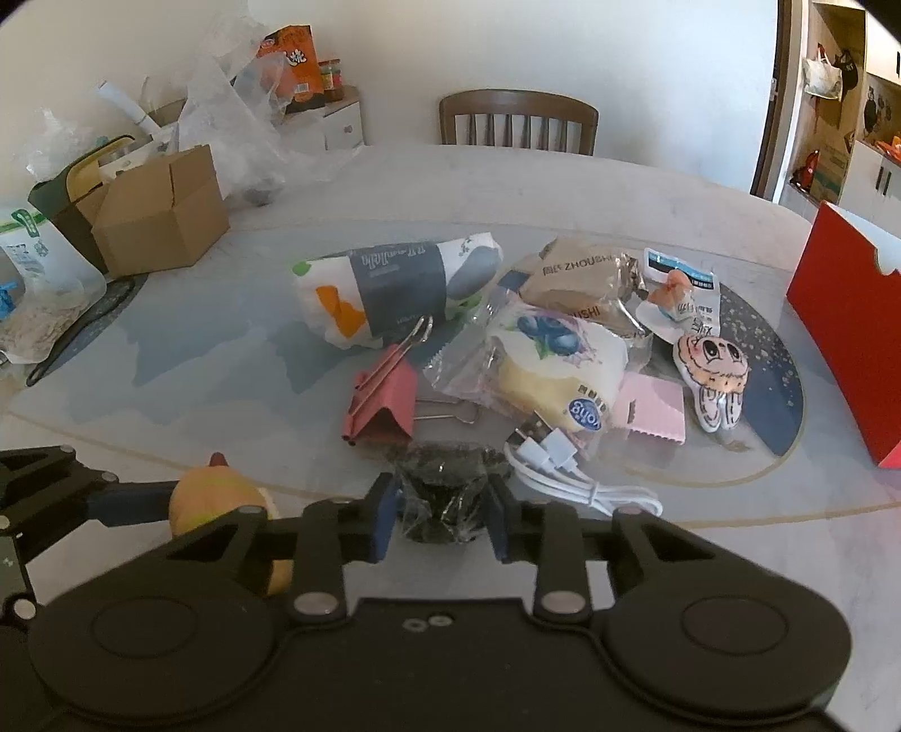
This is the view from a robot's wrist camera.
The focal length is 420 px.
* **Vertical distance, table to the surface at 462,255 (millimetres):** 62
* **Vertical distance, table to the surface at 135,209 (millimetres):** 75
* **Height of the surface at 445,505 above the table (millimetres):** 46
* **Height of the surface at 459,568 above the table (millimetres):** 0
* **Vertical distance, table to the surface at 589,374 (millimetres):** 38
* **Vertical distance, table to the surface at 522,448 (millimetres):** 24
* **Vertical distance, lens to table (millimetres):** 170
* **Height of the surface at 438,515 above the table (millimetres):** 43
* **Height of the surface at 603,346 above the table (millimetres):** 41
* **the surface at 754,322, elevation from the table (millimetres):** 0
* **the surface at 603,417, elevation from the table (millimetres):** 27
